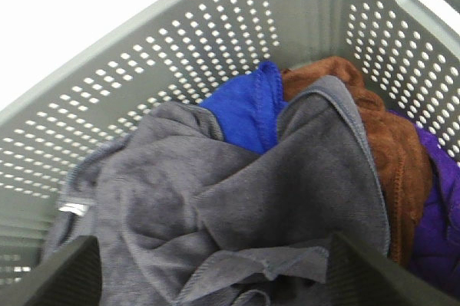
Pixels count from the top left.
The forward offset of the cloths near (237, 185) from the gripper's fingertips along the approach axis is 12.1 centimetres.
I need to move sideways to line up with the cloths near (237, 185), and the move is 1.8 centimetres to the right.
